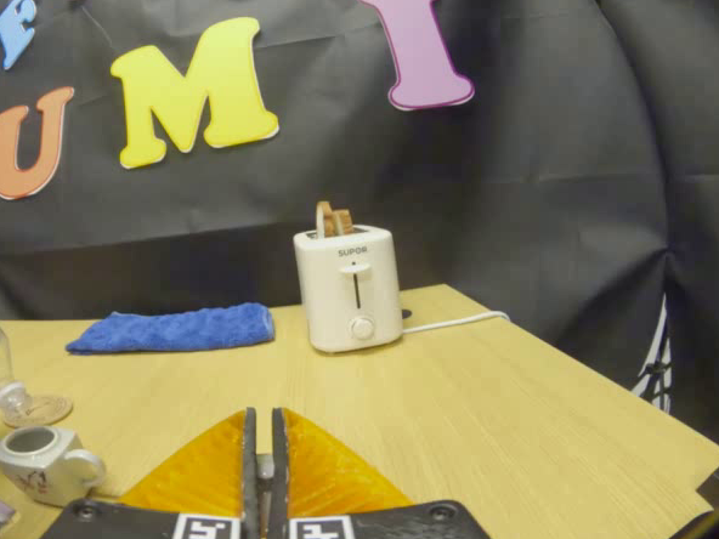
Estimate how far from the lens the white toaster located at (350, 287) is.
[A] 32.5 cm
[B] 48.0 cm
B
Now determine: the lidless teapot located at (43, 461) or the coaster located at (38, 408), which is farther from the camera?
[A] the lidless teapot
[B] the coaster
B
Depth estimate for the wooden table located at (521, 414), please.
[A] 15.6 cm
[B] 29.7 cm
B
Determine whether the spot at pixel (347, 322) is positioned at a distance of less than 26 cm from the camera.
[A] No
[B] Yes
A
